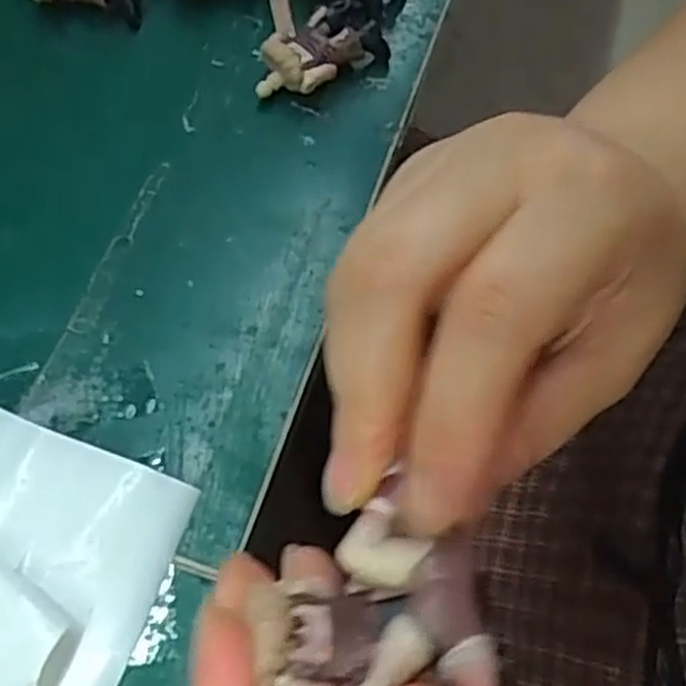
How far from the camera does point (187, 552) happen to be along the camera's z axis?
26.1cm

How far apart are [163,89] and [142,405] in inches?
5.94

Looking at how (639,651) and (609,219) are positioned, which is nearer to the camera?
(609,219)

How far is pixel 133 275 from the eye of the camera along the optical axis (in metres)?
0.304

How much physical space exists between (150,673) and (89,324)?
0.121m

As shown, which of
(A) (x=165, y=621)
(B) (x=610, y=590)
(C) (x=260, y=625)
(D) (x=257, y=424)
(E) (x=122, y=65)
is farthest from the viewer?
(E) (x=122, y=65)

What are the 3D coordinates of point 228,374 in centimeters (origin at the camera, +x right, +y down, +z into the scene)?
(-4.1, 1.1, 28.6)

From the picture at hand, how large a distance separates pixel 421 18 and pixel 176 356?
207 millimetres

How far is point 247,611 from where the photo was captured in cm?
15.7

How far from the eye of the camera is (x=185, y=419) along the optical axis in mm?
278

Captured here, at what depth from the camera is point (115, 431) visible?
276 millimetres

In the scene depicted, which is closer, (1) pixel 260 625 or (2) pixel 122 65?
(1) pixel 260 625

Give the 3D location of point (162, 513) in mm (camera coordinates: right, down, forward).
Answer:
(-58, 54, 259)

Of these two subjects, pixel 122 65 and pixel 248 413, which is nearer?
pixel 248 413

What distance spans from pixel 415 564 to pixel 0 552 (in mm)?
156

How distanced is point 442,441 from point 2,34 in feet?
1.032

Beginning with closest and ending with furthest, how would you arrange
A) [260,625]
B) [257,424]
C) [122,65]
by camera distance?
[260,625] < [257,424] < [122,65]

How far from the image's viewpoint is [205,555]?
0.850 ft

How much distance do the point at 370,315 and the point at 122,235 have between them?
0.607 ft

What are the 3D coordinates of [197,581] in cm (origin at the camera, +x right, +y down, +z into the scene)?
(-4.5, 7.4, 25.5)

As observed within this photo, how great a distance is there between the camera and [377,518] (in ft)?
0.533

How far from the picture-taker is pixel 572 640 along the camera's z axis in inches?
12.21

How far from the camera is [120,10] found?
35.8 centimetres
